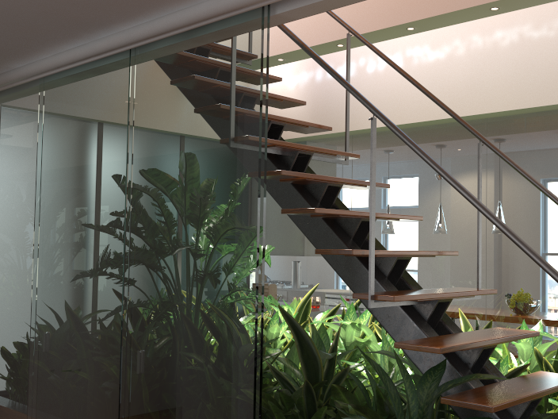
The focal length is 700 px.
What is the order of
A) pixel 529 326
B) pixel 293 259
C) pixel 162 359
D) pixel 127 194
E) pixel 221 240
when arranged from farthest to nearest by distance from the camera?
pixel 293 259 → pixel 529 326 → pixel 127 194 → pixel 162 359 → pixel 221 240

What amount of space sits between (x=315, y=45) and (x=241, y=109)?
206 centimetres

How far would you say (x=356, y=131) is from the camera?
545 centimetres

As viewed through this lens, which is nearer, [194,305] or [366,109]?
[194,305]

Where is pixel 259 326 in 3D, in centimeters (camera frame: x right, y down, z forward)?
(-7, 45, 272)

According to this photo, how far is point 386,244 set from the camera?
531 centimetres

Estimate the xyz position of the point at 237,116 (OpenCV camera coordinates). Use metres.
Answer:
(-0.16, -0.37, 2.82)

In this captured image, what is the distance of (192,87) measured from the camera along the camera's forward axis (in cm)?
304

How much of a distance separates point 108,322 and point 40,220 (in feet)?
2.88

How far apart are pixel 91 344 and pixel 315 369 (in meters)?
1.14

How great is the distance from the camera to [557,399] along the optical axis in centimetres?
337

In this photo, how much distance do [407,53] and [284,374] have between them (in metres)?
2.68

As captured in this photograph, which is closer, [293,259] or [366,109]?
[366,109]

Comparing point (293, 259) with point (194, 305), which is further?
point (293, 259)

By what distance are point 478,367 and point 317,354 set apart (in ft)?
2.50

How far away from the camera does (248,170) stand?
2.76 m

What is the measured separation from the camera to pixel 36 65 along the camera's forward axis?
3.87 meters

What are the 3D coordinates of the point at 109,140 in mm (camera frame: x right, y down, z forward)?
(-824, -335, 3496)

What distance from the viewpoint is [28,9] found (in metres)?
3.08

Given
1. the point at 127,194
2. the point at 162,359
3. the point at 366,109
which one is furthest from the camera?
the point at 366,109

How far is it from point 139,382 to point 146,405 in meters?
0.11

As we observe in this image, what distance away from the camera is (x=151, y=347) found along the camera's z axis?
3.15 metres

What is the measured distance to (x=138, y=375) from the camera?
322 cm
